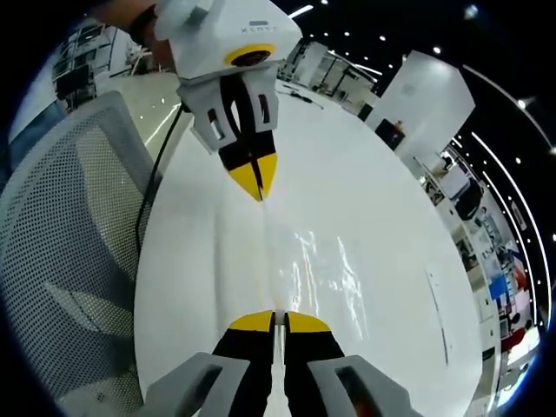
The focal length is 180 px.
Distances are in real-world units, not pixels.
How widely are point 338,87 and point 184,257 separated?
6.552m

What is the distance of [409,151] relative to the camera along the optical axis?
191.6cm

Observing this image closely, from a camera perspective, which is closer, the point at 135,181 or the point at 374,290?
the point at 135,181

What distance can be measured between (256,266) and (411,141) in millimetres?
2667

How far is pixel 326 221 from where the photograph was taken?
30.8cm

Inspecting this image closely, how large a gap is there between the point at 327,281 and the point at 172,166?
0.972ft

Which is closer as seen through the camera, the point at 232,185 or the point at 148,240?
the point at 148,240

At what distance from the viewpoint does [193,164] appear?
0.892 ft

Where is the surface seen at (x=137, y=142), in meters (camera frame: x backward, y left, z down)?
(-0.190, 0.208, -0.110)

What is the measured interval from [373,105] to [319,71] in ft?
12.335

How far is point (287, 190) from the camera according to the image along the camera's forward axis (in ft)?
1.043

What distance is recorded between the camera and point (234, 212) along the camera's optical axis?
0.247 m

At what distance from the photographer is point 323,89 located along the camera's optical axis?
188.95 inches

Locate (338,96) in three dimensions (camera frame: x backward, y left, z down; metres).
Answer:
(-4.744, -1.903, -3.942)

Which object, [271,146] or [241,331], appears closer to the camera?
[241,331]

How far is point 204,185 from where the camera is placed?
0.837 ft

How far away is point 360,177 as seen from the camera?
487 mm

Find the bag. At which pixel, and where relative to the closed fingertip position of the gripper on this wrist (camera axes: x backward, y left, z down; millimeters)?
[317,265], offset (-118, -42, 11)
